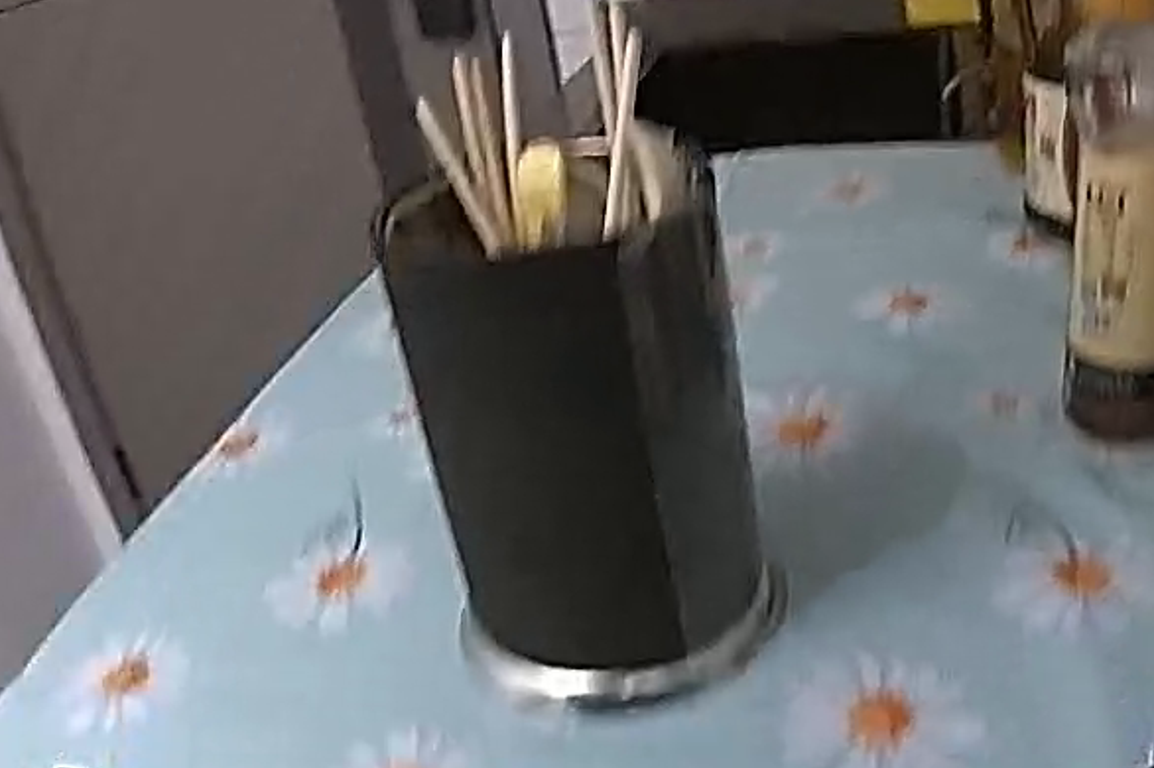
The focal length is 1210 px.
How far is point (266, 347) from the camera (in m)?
1.709
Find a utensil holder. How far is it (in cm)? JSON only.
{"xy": [574, 375], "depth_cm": 34.1}
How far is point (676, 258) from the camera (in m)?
0.341
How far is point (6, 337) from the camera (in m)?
1.763
